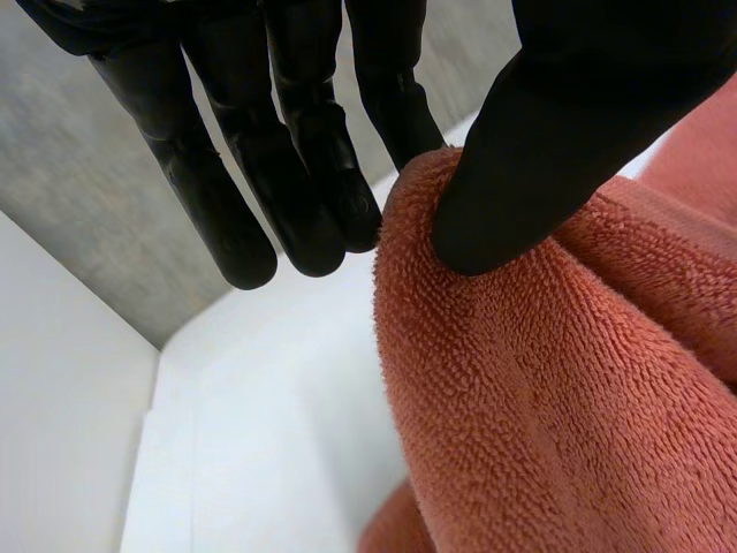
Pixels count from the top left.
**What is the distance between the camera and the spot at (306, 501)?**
~0.307 m

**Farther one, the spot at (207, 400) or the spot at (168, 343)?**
The spot at (168, 343)

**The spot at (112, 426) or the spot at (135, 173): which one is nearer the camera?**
The spot at (112, 426)

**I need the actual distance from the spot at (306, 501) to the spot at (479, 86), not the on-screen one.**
~0.618 m

